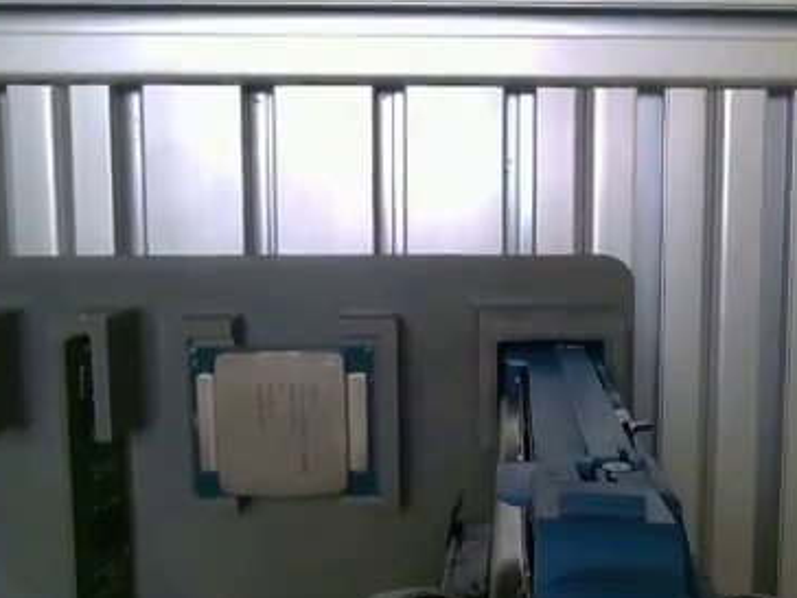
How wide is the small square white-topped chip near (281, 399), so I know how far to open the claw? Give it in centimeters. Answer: 3.8 centimeters.
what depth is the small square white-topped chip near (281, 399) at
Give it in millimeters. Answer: 242 millimeters.
